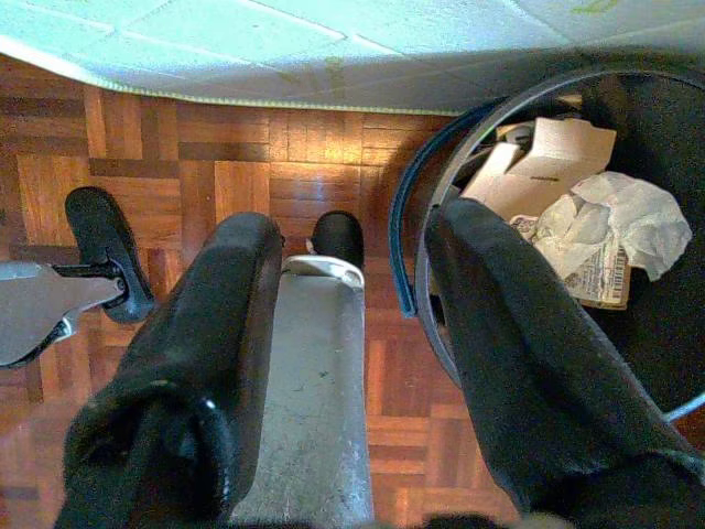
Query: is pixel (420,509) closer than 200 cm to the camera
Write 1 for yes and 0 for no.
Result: 1
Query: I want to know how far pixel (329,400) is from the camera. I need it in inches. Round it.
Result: 6 in.
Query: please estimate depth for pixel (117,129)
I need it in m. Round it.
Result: 0.60 m.
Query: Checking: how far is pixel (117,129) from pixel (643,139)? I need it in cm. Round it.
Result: 63 cm.
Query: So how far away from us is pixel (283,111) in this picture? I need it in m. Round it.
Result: 0.60 m.
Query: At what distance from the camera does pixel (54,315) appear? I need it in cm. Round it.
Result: 46 cm.
